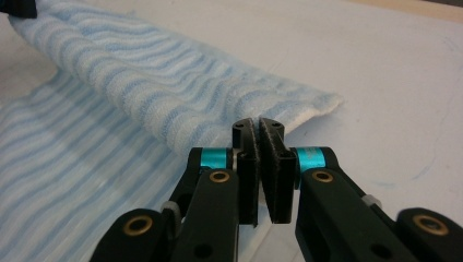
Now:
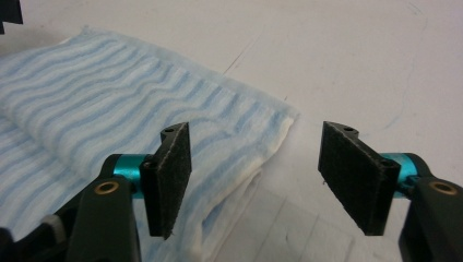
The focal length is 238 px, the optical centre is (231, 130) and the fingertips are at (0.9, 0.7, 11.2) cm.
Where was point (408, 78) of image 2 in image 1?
[442, 122]
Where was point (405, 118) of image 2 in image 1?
[436, 169]
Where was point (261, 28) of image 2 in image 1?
[285, 51]
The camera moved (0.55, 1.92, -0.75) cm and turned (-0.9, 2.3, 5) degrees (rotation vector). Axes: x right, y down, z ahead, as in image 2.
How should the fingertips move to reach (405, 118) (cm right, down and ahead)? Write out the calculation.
Same point in image 1: (436, 169)
Lens distortion: small
With the camera's turn undone = (436, 169) rotated by (0.9, -2.3, -5) degrees = (422, 147)
Disparity in y = 147 - 118 = 29 px
Pixels from centre = 147 - 130 = 17 px
Depth = (focal length × move down - pixels from centre × move ahead) / disparity = (238 × 1.92 - 17 × (-0.75)) / 29 = (456.96 - (-12.75)) / 29 = 469.71 / 29 = 16.2 cm
Right of the camera ≈ 12.0 cm
Down from the camera ≈ -0.8 cm
From the fingertips = (right, down, depth) - fingertips = (12.0, -0.8, 16.2) - (0.9, 0.7, 11.2) = (11.1, -1.5, 5.0) cm
Between the fingers? no
